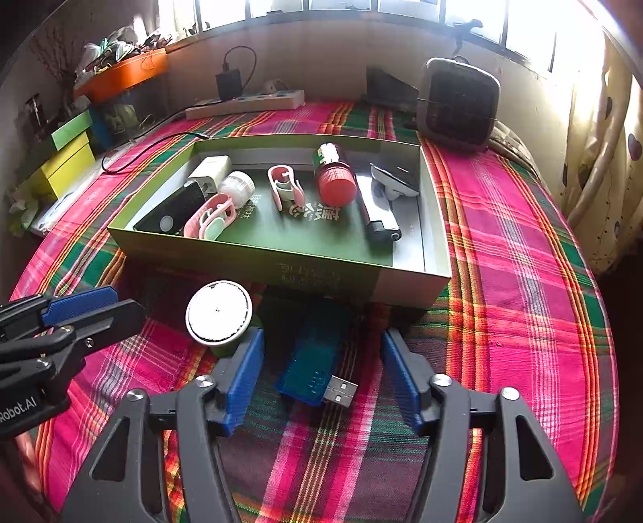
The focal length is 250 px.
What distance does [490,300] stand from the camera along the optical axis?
13.9 cm

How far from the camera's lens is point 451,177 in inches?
9.21

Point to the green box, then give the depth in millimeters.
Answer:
[305, 269], 128 millimeters

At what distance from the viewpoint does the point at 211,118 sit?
15.78 inches

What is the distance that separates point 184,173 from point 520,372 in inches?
13.38

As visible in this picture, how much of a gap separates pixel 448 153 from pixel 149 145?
510 mm

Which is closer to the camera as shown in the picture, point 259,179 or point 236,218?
point 236,218

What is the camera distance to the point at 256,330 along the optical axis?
10.6 centimetres

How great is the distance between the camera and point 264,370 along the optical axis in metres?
0.119

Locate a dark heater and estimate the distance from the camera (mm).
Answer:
[458,105], 240 mm

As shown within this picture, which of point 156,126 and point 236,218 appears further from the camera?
point 156,126

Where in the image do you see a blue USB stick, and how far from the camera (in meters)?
[317, 354], 0.112 meters

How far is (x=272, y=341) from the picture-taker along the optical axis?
129 mm

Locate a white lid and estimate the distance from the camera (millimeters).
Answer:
[219,311], 105 millimeters

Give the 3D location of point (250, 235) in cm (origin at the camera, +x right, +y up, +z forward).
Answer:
(-5.1, 2.5, 17.5)

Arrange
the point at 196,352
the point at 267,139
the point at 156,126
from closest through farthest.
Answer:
the point at 196,352
the point at 267,139
the point at 156,126

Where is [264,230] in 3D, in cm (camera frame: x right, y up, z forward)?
(-4.1, 2.9, 17.8)

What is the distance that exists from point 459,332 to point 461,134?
293mm

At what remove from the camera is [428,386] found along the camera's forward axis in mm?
72

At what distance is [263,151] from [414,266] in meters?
0.182

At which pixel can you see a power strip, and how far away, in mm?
[245, 105], 386 mm

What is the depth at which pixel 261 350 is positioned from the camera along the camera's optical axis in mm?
107
